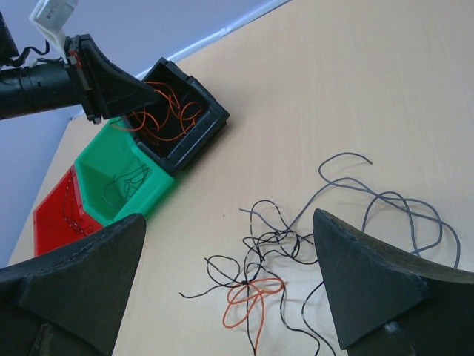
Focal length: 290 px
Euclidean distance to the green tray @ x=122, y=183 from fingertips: 432 mm
